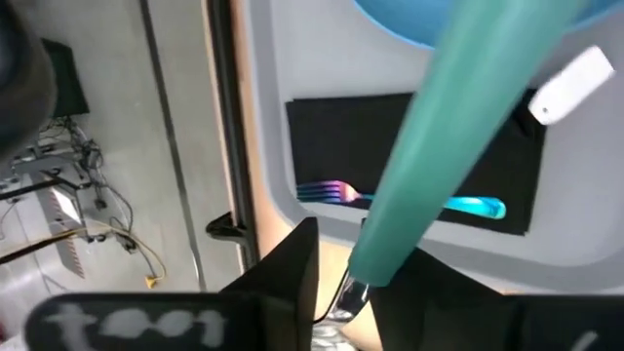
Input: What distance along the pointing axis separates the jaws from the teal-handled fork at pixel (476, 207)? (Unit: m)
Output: 0.156 metres.
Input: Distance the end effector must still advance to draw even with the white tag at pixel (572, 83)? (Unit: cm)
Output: 12.5 centimetres.
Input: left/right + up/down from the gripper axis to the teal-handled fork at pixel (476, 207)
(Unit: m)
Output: 0.132 metres right, then 0.063 metres down.
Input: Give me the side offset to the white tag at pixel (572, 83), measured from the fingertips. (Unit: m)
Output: 0.164 metres right.
